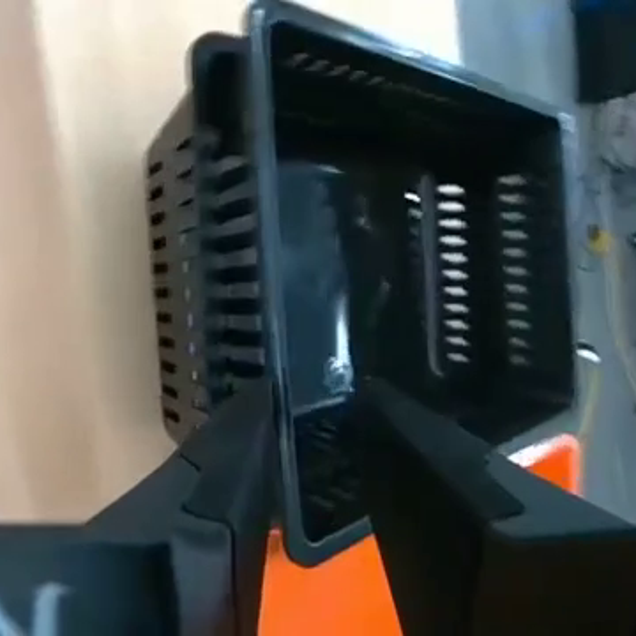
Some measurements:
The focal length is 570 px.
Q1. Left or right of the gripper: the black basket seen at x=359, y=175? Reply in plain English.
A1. Right, as far as I can tell.

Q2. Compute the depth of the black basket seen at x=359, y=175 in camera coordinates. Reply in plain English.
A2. It's roughly 325 mm from the lens.

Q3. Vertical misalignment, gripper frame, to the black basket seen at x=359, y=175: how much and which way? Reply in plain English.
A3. Shift 18 mm up to line up.

